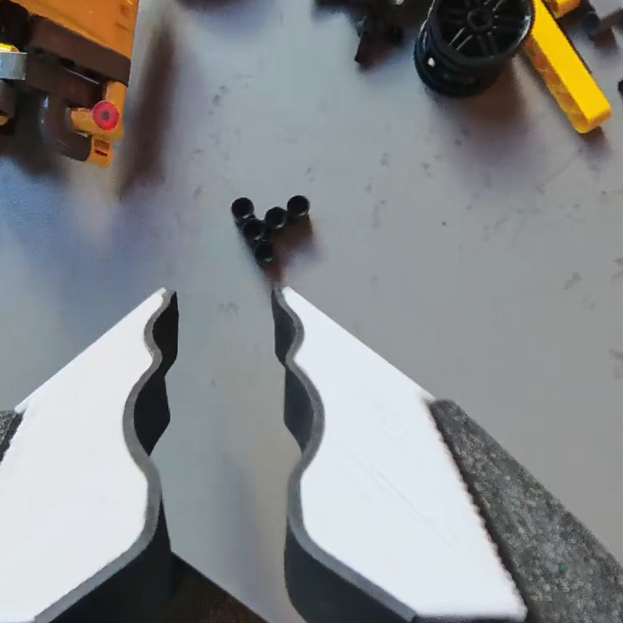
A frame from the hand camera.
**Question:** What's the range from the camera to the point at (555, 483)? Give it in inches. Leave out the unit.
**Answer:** 7.2

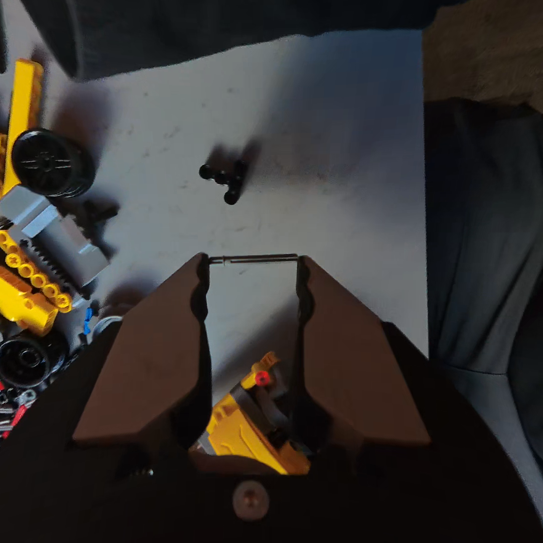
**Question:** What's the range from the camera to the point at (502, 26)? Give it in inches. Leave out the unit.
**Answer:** 31.1

